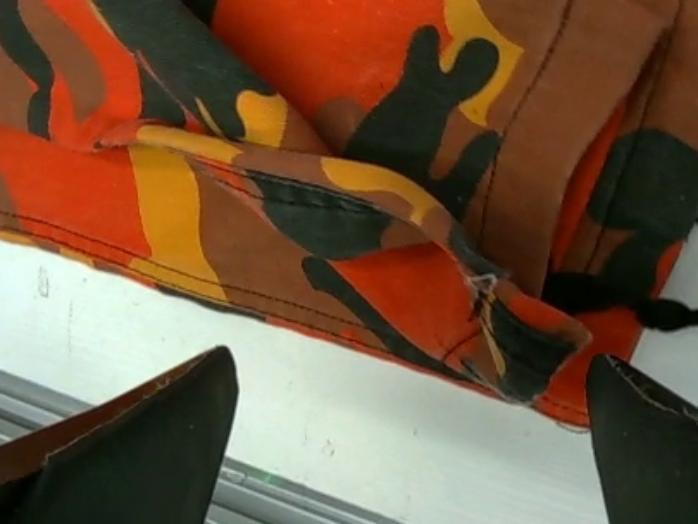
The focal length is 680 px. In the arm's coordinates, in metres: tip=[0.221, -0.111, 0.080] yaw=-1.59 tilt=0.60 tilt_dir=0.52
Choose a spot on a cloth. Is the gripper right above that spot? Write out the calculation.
Cloth: at (343, 104)
Spot straight below the gripper: (454, 316)
Error right in the picture ≈ -0.044 m
Error up in the picture ≈ 0.049 m
Picture right, in the arm's axes = (cos(yaw), sin(yaw)) = (cos(-1.59), sin(-1.59)) = (-0.019, -1.000)
Picture up, in the arm's axes = (-sin(yaw), cos(yaw)) = (1.000, -0.019)
Move = error right × picture right + error up × picture up = -0.044 × (-0.019, -1.000) + 0.049 × (1.000, -0.019) = (0.050, 0.043) m
New position = tip + move = (0.221, -0.111) + (0.050, 0.043) = (0.271, -0.068) m
Distance to move = √(0.050² + 0.043²) = 0.066 m
Lined up (within 0.02 m)? 0.066 ≥ 0.02, so no
